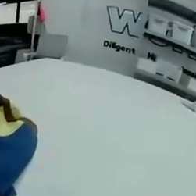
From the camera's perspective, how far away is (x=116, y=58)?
9.011 ft

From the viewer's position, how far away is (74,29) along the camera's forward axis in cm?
253.0

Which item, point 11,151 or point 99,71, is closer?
point 11,151

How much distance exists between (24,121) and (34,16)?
2.66 metres

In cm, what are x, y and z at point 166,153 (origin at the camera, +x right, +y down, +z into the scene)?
(17.5, 12.3, 37.1)

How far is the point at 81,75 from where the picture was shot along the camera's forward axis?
2.911 feet

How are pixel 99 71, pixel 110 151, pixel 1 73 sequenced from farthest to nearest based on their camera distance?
pixel 99 71 > pixel 1 73 > pixel 110 151

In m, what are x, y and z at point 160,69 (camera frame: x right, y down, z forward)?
(0.910, -0.437, 2.254)

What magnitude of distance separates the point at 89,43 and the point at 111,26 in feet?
1.61

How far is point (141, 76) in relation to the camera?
2551 mm

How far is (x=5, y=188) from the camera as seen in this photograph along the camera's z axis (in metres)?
0.16

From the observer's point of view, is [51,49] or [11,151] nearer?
[11,151]

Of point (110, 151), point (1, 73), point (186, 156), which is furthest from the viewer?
point (1, 73)

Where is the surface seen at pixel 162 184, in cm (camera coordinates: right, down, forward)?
(13.2, 15.1, 26.8)

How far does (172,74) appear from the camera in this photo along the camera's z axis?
7.252 feet

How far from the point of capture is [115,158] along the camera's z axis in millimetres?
304

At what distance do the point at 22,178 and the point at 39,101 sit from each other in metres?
0.29

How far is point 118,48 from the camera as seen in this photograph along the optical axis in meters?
2.70

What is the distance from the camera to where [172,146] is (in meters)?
0.41

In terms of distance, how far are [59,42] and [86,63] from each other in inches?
23.96

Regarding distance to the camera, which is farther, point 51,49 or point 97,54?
point 97,54

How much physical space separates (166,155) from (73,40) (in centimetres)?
253.3

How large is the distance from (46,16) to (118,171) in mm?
2834
